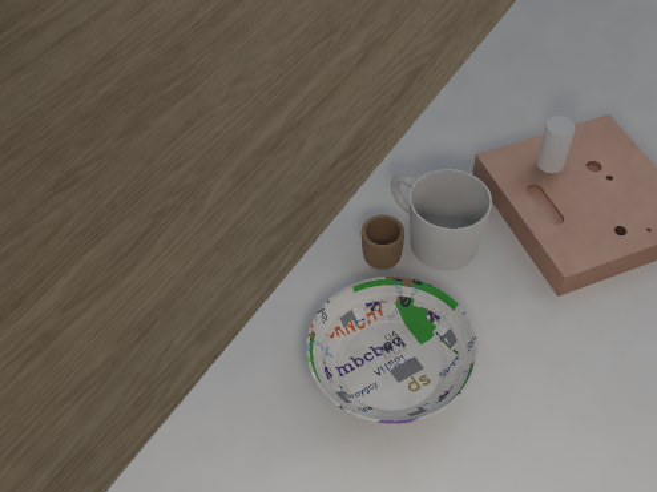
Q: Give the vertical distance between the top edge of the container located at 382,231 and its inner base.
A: 34 mm
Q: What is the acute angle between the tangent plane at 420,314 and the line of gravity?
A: 43°
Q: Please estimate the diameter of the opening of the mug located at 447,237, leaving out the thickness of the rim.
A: 81 mm
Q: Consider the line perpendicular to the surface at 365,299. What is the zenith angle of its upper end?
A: 52°
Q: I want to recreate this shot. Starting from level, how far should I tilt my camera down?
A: 51°
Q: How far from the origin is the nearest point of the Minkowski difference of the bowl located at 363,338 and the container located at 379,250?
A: 40 mm
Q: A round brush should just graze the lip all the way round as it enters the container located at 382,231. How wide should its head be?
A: 37 mm
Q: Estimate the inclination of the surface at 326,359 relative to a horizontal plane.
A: 48°
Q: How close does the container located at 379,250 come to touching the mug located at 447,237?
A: 8 mm
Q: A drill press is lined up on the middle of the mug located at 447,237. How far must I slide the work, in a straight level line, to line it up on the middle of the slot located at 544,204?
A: 113 mm
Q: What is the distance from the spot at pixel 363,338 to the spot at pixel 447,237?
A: 132 mm
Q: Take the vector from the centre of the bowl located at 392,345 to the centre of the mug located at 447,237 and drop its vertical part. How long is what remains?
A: 171 mm
